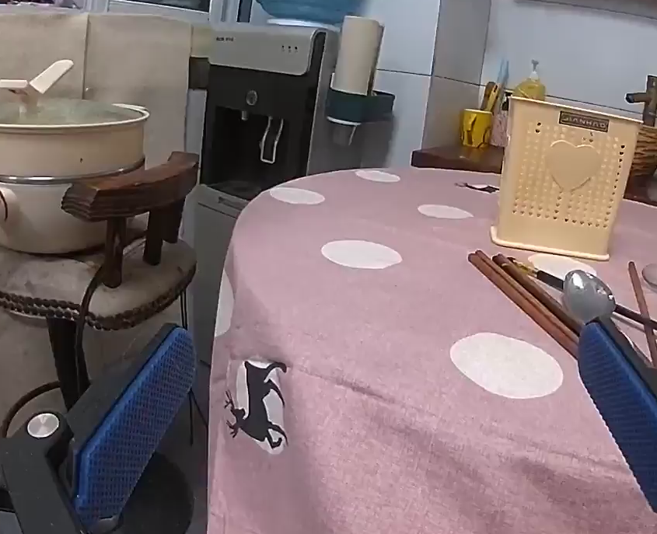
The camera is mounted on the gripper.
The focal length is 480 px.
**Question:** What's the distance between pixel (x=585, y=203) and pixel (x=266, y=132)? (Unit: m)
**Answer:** 0.787 metres

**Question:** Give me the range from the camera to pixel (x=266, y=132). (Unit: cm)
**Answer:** 106.1 centimetres

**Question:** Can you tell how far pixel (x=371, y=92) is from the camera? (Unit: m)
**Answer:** 0.982 metres

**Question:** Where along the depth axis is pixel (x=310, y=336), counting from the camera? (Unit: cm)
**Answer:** 28.9 centimetres

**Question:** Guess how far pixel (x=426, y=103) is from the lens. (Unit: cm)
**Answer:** 109.6 centimetres

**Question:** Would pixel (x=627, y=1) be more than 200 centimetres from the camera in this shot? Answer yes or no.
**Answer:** No

